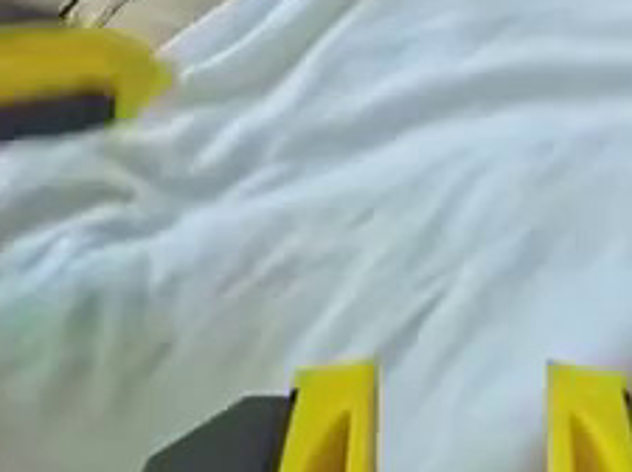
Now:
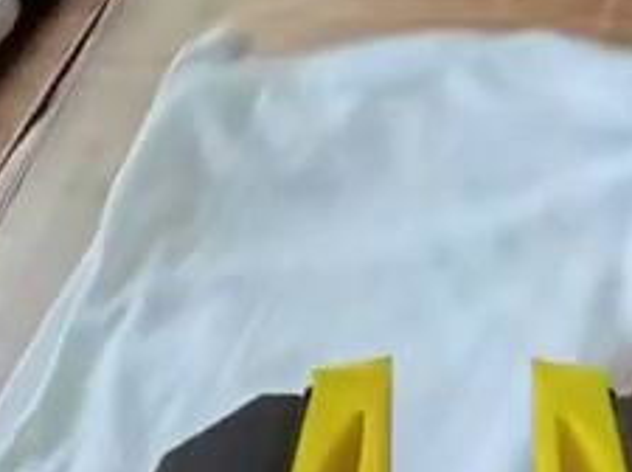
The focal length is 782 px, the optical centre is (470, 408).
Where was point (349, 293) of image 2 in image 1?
out of view
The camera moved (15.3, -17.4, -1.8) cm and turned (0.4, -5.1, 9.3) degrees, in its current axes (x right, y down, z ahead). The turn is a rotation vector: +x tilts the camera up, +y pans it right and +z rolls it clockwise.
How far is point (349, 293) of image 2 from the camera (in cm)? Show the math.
In image 1: out of view, so can't triangulate
Depth by eye ≈ 30.4 cm
